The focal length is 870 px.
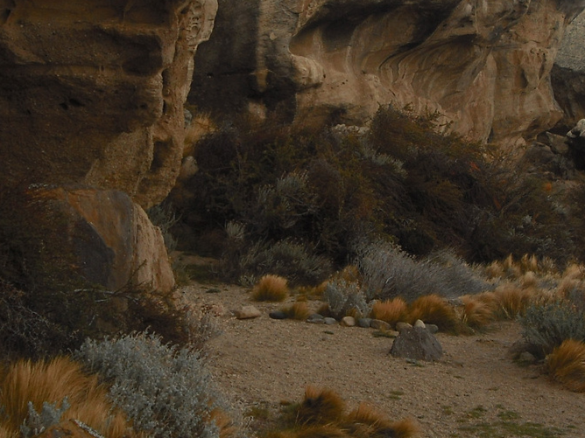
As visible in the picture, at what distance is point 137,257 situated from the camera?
5890 millimetres

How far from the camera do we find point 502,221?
1195 centimetres

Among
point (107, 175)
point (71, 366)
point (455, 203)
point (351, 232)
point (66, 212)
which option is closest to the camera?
point (71, 366)

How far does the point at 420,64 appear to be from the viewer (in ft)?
50.1

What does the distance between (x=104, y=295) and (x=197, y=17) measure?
11.5 feet

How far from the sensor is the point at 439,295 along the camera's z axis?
30.0ft

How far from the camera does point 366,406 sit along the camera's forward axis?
16.9 ft

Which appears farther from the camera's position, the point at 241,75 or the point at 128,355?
the point at 241,75

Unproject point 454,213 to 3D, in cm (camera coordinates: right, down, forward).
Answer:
(219, -9, 1182)

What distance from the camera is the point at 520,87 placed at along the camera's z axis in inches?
727

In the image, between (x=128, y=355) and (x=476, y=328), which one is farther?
(x=476, y=328)

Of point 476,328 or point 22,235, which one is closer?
point 22,235

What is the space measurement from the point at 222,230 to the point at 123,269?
4.64 m

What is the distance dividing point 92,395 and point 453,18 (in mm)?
11709

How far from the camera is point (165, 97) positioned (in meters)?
7.34

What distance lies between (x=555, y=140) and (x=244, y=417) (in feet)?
54.7

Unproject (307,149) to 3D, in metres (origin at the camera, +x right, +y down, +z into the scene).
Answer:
(0.20, -0.94, 11.46)

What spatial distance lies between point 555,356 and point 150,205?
3.56 m

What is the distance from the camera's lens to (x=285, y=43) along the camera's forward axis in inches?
478

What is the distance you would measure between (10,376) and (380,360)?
3.48m

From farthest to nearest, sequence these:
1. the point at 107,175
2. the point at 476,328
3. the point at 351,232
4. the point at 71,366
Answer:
the point at 351,232, the point at 476,328, the point at 107,175, the point at 71,366

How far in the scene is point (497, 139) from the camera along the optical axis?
725 inches

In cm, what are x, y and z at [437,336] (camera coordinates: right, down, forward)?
(128, 103, 785)
